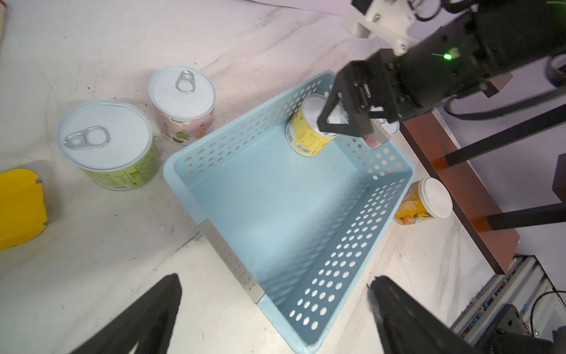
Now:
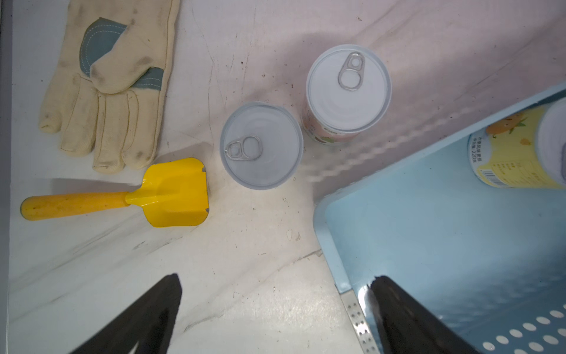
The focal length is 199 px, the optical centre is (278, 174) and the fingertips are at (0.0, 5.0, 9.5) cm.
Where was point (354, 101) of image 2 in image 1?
[192, 100]
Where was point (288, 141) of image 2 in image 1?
[136, 127]
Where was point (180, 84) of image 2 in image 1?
[2, 107]
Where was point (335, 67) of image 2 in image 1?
[172, 79]
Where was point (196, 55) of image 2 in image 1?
[27, 81]
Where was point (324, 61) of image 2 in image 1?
[162, 75]
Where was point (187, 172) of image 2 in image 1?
[14, 189]
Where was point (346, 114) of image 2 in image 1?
[187, 107]
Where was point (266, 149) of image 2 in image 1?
[114, 136]
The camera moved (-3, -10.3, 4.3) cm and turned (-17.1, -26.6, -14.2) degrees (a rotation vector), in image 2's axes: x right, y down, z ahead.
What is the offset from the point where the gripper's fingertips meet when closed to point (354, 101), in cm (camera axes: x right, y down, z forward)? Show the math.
In image 1: (192, 100)
Lens distortion: small
With the camera's turn undone = (192, 100) rotated by (17.1, 26.6, 14.2) degrees = (313, 19)
Shift in y = 19 - 101 = -82 px
Pixels from centre = 19 - 174 = -155 px
Depth = (focal length * move down - pixels from centre * move ahead) / shift = (199 * (-10.3) - (-155) * 4.3) / (-82) = (-2049.7 - (-666.5)) / (-82) = -1383.2 / (-82) = 16.9 cm
Right of the camera ≈ 6.4 cm
Down from the camera ≈ -5.7 cm
From the fingertips = (right, down, depth) - fingertips = (6.4, -5.7, 16.9) - (0.0, 5.0, 9.5) = (6.4, -10.7, 7.4) cm
If I closed now, would that point be between the fingertips? no
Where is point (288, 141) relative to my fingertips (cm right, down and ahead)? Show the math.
In image 1: (136, 127)
Lens distortion: small
With the camera's turn undone = (136, 127) rotated by (17.1, 26.6, 14.2) degrees = (258, 50)
Shift in y = 50 - 141 = -91 px
Pixels from centre = 50 - 174 = -124 px
Depth = (focal length * move down - pixels from centre * move ahead) / shift = (199 * (-10.3) - (-124) * 4.3) / (-91) = (-2049.7 - (-533.2)) / (-91) = -1516.5 / (-91) = 16.7 cm
Right of the camera ≈ 0.8 cm
Down from the camera ≈ -2.6 cm
From the fingertips = (right, down, depth) - fingertips = (0.8, -2.6, 16.7) - (0.0, 5.0, 9.5) = (0.8, -7.6, 7.2) cm
If I closed now, would that point be between the fingertips? no
